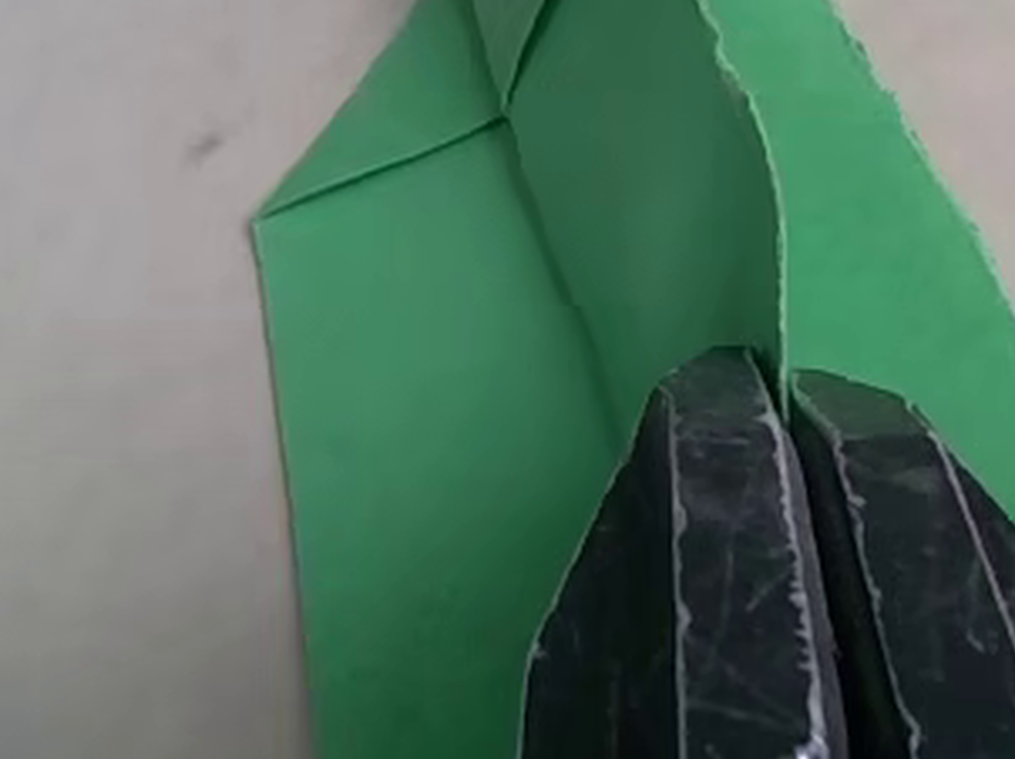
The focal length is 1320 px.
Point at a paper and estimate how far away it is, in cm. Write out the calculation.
Pixel: (458, 287)
Opposite edges: (293, 508), (919, 154)
Size in pixels = √((919 − 293)² + (508 − 154)²) = 719 px
True size ≈ 7.3 cm
Distance = focal length × true size / size in pixels = 1320 × 7.3 / 719 = 13.4 cm
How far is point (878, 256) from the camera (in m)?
0.130
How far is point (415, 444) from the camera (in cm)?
13.3
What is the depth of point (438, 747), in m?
0.114
